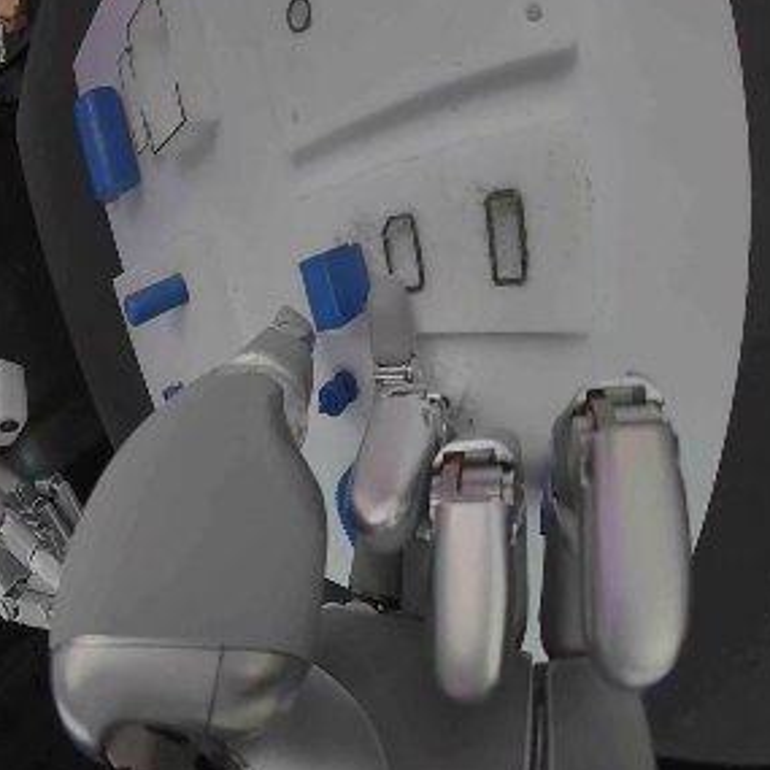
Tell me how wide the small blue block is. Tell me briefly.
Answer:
Roughly 2.4 cm.
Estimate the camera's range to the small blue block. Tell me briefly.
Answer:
Somewhere near 11.9 cm.
